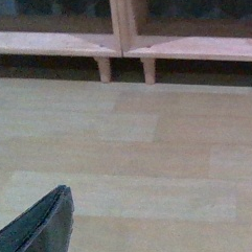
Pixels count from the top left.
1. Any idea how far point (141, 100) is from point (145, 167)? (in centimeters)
Best guess: 28.2 centimeters.
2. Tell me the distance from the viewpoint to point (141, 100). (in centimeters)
Roughly 115.8 centimeters from the viewpoint.
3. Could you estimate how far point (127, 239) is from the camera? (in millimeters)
Roughly 769 millimeters from the viewpoint.
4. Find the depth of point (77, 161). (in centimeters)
Roughly 96.5 centimeters from the viewpoint.
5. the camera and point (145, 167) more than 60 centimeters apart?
yes
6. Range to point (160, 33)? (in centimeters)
It's about 131.3 centimeters away.
